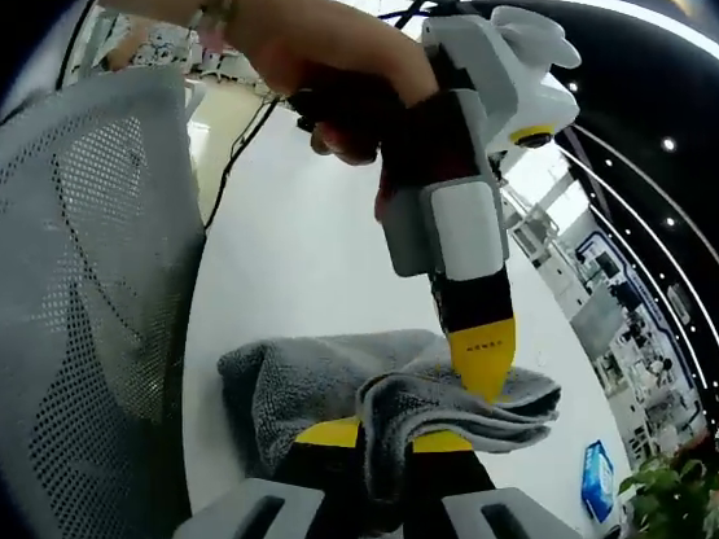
Can you measure the spot at pixel x=314, y=160 to the spot at pixel x=292, y=122?
[a] 20.7 cm
[b] 32.1 cm
[a]
depth of the spot at pixel x=476, y=327
[a] 9.7 cm
[b] 4.5 cm
[a]
Looking at this photo, is the spot at pixel x=281, y=277 farther from the camera than the spot at pixel x=301, y=78?
[a] No
[b] Yes
[b]
Between the spot at pixel x=292, y=122 and the spot at pixel x=460, y=456, which is nearer the lens?
[a] the spot at pixel x=292, y=122
[b] the spot at pixel x=460, y=456
[b]
Find the distance between the spot at pixel x=314, y=160 and the camera.
[a] 24.7 cm
[b] 48.6 cm
[b]
Compute the norm of the vector from the spot at pixel x=281, y=277 to the spot at pixel x=460, y=456.
[a] 21.6 cm
[b] 13.8 cm
[c] 8.8 cm
[d] 33.9 cm
[a]
I want to know how far the spot at pixel x=283, y=417 is from the camera.
[a] 16.9 cm
[b] 25.2 cm
[c] 11.3 cm
[c]
How far is it from the spot at pixel x=283, y=417 over to the spot at pixel x=301, y=78?
[a] 16.0 cm
[b] 9.4 cm
[a]
